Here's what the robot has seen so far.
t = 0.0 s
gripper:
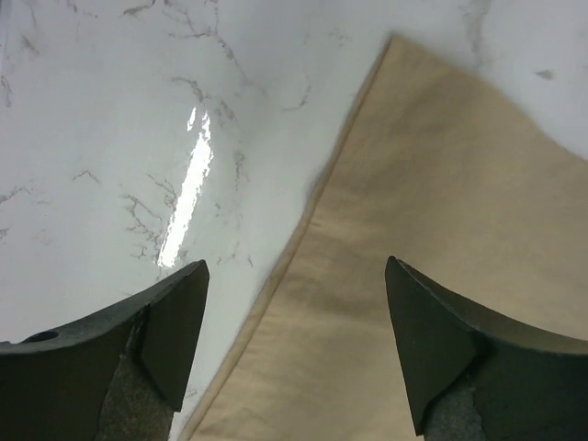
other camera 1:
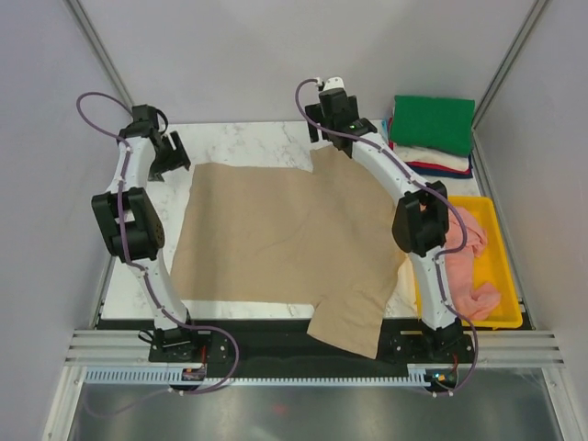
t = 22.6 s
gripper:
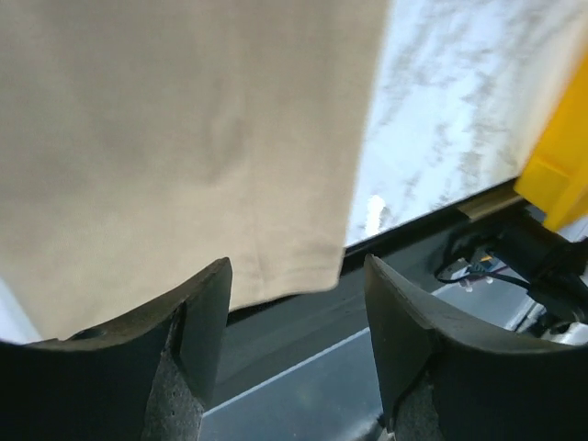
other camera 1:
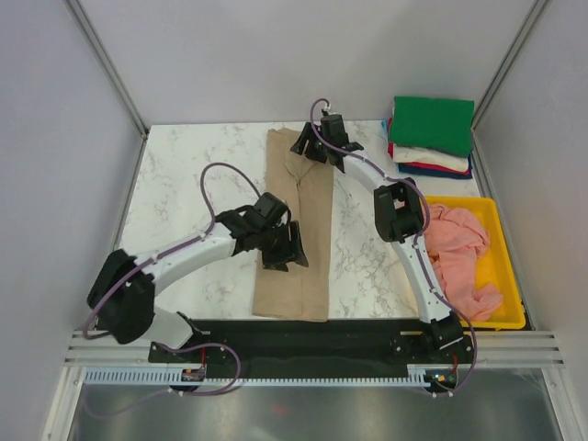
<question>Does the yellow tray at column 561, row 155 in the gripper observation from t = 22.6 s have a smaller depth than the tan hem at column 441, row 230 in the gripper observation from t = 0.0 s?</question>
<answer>no</answer>
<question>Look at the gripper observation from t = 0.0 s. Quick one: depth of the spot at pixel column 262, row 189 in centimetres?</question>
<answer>23.1 cm</answer>
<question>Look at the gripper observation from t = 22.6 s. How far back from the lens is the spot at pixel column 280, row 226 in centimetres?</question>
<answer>24.7 cm</answer>
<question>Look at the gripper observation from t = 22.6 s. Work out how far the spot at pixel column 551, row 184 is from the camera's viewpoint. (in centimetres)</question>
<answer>35.8 cm</answer>
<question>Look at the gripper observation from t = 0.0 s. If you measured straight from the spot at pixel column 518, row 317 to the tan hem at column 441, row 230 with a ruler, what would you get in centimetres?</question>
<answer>11.5 cm</answer>
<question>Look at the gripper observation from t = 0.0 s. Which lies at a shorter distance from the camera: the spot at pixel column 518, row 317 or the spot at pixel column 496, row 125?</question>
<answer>the spot at pixel column 496, row 125</answer>
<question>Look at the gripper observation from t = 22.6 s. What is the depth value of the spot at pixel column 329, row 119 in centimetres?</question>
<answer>21.2 cm</answer>
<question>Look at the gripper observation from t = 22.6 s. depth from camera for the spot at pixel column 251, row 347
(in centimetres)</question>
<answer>31.9 cm</answer>
